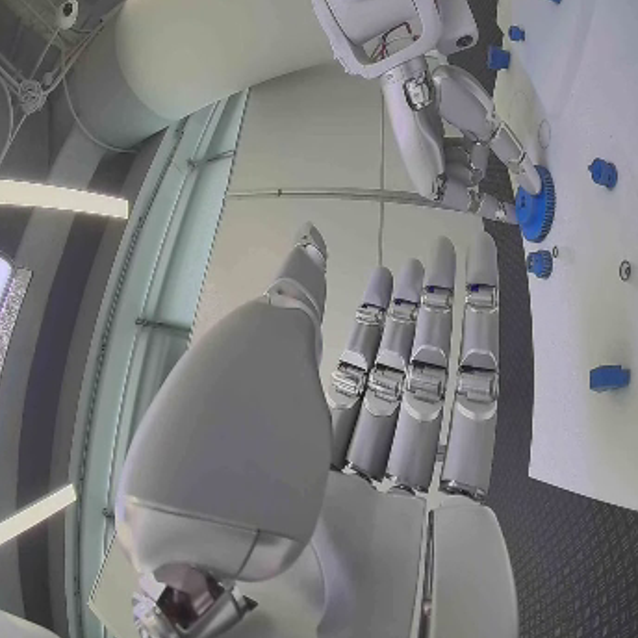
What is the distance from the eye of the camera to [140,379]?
5.179 feet

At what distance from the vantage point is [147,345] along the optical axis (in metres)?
1.619

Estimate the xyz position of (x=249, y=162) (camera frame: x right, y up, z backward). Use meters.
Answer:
(-0.380, 0.714, -1.275)

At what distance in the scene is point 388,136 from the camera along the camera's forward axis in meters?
1.113

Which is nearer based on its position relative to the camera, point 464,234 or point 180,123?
point 464,234

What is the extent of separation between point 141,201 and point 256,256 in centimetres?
109.1

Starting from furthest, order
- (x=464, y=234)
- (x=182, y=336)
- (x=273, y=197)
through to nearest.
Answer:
(x=182, y=336), (x=273, y=197), (x=464, y=234)

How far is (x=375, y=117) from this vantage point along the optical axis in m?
1.156

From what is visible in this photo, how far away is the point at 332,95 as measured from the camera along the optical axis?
1.236 meters

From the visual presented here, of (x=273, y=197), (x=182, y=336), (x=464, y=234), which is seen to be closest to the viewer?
(x=464, y=234)

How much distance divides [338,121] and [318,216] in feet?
1.602

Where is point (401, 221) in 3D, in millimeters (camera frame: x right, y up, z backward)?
(369, 345, -1055)

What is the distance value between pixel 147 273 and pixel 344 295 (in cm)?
155.9

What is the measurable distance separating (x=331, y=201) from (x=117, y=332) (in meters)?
1.602

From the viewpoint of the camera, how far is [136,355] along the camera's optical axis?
5.195ft

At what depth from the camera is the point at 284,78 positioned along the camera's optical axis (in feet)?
4.403

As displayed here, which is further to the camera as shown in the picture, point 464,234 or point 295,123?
point 295,123

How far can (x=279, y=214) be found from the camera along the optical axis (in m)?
1.177

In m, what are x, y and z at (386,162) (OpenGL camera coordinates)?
(0.335, 0.603, -1.106)

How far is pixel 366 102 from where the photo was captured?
118.3 cm

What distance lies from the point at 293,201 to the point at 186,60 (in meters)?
0.911

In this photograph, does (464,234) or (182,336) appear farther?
(182,336)

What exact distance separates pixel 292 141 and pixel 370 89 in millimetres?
516
